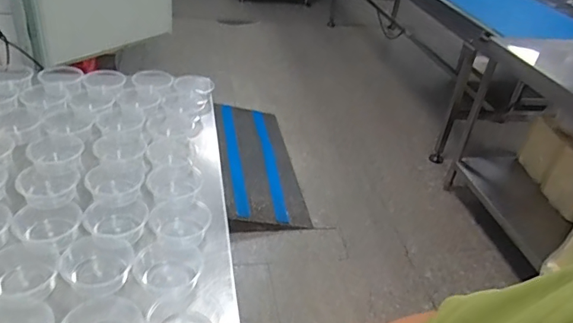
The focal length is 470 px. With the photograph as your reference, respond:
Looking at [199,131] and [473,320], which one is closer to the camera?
[473,320]

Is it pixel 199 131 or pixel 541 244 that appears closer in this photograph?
pixel 199 131

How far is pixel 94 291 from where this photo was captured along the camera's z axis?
70.5cm

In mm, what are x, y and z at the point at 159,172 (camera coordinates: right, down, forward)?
(-252, 22, 941)

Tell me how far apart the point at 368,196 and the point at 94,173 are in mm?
1412

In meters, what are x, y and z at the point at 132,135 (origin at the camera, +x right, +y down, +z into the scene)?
(-0.339, -0.058, 1.043)

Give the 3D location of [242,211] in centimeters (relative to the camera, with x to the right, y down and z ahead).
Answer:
(-18.3, 20.5, 195.7)

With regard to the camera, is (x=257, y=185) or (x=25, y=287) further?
(x=257, y=185)

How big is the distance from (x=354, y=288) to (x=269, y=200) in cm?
52.0

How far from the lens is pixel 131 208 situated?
0.867 metres

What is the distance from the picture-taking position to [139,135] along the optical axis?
3.433ft

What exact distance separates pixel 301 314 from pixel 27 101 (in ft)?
3.644

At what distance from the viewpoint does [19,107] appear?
3.488ft

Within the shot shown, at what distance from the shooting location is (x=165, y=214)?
860 mm

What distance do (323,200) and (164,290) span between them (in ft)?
4.697

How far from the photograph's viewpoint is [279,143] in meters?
2.544

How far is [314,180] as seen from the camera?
6.922ft

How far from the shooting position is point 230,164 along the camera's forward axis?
7.043ft

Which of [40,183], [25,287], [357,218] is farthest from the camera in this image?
[357,218]

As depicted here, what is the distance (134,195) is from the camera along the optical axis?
893 mm

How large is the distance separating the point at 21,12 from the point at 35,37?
0.126 metres

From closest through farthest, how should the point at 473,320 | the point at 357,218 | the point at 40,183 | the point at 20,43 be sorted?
the point at 473,320 < the point at 40,183 < the point at 357,218 < the point at 20,43

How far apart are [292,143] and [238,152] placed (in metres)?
0.466
